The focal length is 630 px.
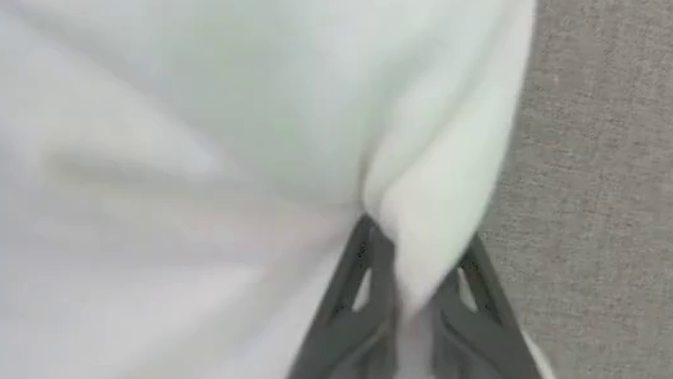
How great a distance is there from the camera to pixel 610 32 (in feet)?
0.572

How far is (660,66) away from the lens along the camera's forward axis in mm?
178

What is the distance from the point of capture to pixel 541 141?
0.173m

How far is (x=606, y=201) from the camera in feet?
0.585

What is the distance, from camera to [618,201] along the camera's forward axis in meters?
0.179

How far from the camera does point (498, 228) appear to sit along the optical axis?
0.570ft

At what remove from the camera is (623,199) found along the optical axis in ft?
0.588

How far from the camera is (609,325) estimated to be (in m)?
0.184
